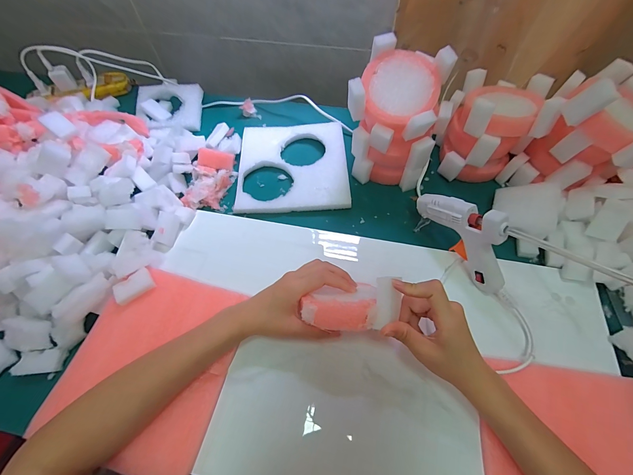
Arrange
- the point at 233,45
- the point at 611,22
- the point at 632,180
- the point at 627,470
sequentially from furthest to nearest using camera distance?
the point at 233,45 → the point at 611,22 → the point at 632,180 → the point at 627,470

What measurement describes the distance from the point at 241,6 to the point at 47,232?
0.547 m

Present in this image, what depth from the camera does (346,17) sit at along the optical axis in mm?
576

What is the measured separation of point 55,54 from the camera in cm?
53.2

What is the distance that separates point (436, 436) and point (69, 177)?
1.816ft

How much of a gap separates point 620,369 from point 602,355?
0.019 m

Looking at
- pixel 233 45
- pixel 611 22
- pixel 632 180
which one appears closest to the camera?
pixel 632 180

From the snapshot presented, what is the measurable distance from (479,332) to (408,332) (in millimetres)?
148

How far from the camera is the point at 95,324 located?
1.140 feet

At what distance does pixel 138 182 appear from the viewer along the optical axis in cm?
44.4

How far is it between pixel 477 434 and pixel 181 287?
366 mm

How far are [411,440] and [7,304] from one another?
1.647 feet

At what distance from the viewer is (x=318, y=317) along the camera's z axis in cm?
28.3

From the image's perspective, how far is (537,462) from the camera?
9.38 inches

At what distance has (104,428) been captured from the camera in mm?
258

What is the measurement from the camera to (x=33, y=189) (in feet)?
1.182

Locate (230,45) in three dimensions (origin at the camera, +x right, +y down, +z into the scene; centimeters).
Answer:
(-19.4, -43.0, 65.7)

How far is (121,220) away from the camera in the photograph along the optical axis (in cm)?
38.9

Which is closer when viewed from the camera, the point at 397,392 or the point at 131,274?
the point at 397,392

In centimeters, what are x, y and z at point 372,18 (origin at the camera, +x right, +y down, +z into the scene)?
(11.2, -43.7, 58.4)

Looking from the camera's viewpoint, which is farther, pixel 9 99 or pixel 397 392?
pixel 9 99

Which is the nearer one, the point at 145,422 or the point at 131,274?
the point at 145,422

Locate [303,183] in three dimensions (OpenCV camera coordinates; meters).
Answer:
(-0.020, -0.084, 0.458)
